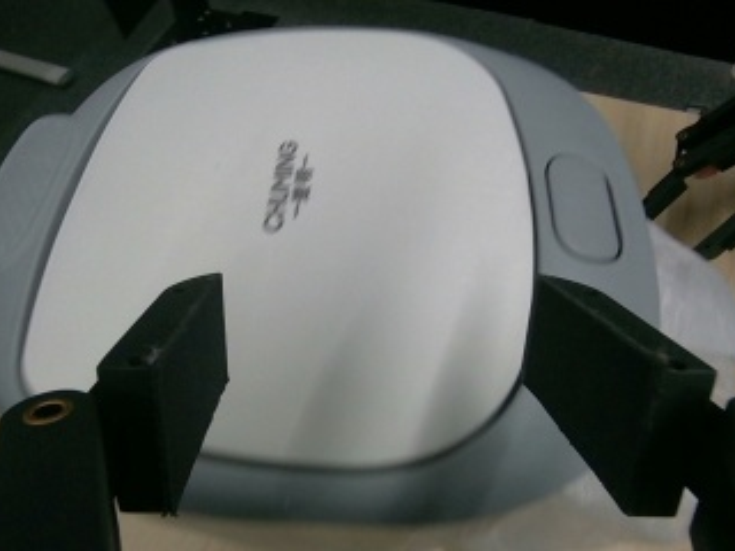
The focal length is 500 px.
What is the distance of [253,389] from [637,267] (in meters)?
0.115

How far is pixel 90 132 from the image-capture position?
0.179 m

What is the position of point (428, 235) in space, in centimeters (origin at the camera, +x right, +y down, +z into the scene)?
(1.8, -1.2, 15.2)

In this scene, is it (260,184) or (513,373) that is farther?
(260,184)

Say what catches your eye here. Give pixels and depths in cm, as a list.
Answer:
- white lid [306,230]: 15.4 cm
- grey button [584,207]: 15.9 cm

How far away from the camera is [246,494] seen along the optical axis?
0.120 meters

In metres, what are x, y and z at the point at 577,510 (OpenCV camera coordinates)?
(0.055, 0.062, 0.135)

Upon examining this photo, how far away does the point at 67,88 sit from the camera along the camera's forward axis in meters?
1.598

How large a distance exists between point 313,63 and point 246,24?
1747 millimetres

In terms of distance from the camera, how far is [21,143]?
17.5cm

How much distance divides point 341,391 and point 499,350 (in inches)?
1.70

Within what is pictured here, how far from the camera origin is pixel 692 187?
47.1cm

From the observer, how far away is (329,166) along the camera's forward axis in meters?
0.166

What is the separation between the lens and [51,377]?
13.4cm

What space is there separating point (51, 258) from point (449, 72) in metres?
0.154

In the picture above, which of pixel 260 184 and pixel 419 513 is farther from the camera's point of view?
pixel 260 184

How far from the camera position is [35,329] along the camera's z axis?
0.142 meters

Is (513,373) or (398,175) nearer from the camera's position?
(513,373)
